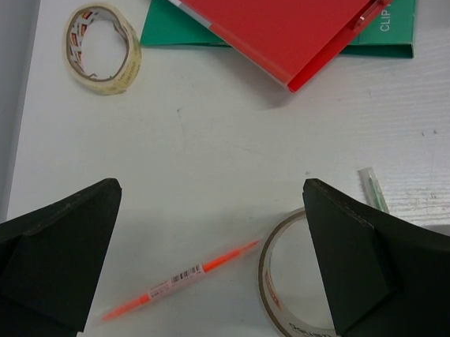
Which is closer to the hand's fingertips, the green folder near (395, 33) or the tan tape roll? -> the green folder
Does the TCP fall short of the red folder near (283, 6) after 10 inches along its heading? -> no
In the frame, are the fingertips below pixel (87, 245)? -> no
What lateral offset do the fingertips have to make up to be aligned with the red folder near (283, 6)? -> right 2.1 inches
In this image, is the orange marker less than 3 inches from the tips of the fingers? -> no
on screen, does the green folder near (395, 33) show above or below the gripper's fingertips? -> above
